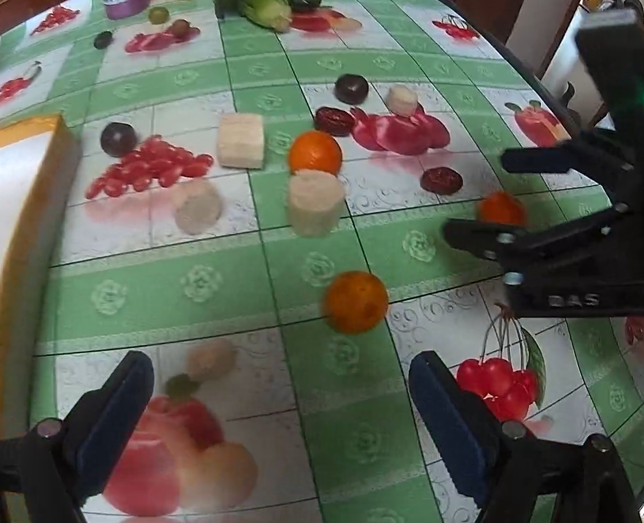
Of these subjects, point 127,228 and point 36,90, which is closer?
point 127,228

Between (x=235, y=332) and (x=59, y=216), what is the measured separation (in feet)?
0.489

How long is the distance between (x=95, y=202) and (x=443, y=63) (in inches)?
14.31

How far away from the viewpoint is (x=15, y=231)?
0.137 m

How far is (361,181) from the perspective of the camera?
0.236m

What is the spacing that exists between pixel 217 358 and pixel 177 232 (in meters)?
0.082

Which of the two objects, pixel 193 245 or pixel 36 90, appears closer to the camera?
pixel 193 245

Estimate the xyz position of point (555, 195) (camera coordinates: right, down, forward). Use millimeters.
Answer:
(211, -57, 261)

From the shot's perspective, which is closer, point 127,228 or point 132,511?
point 132,511

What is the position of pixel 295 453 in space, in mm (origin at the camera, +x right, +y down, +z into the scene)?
(-11, 95, 156)

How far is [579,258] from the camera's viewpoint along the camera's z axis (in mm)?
115

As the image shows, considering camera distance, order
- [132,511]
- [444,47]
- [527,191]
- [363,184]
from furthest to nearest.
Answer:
[444,47], [527,191], [363,184], [132,511]

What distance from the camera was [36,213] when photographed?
158mm

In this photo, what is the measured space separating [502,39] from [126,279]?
5.827 feet

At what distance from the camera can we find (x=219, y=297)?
18.8 cm

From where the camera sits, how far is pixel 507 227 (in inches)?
6.05

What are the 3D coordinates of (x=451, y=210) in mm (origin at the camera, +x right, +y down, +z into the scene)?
(92, -35, 235)

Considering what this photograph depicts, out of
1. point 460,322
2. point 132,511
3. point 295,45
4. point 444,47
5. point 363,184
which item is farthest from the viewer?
point 444,47

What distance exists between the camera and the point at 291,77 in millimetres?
282

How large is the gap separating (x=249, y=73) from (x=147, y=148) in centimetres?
11.8

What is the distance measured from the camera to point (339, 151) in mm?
215

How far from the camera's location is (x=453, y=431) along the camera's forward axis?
8.1 cm

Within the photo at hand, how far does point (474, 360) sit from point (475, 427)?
0.408 ft
